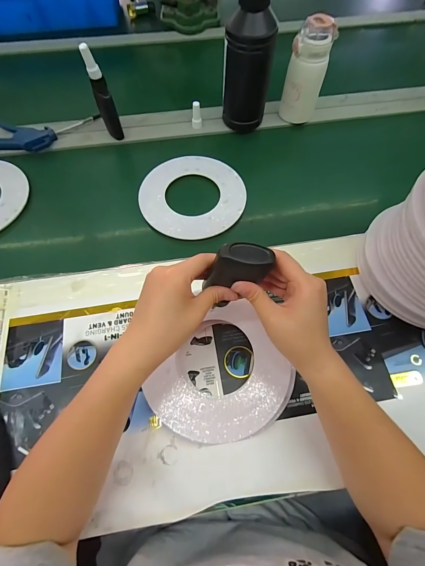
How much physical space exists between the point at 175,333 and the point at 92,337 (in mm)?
207

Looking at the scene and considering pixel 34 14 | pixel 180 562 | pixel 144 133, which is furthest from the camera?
pixel 34 14

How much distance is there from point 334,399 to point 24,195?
1.964 ft

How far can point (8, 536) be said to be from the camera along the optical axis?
0.244 metres

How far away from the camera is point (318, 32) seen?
0.487 metres

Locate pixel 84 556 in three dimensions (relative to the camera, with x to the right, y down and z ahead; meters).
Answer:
(-0.205, 0.437, 0.449)

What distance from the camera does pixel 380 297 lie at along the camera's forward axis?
0.412 meters

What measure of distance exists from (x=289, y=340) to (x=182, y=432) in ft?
0.574

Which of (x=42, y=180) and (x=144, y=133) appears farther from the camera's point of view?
(x=144, y=133)

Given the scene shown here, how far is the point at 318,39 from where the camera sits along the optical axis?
0.494m

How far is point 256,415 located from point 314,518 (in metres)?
0.225

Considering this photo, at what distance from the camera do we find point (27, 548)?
0.243m

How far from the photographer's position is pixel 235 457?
352mm

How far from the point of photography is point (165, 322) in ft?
0.843

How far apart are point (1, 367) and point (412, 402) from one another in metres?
0.567

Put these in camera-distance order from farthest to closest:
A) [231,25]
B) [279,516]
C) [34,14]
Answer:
[34,14]
[231,25]
[279,516]

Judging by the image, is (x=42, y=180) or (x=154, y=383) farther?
(x=42, y=180)

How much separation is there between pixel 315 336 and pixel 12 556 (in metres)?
0.320

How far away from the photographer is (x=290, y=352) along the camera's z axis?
278 millimetres

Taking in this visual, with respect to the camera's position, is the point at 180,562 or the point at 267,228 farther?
the point at 267,228

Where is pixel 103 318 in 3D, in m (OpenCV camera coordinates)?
(-0.163, 0.053, 0.422)

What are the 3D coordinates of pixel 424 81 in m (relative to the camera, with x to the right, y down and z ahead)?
(0.790, -0.750, 1.049)

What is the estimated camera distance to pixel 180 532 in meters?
0.363
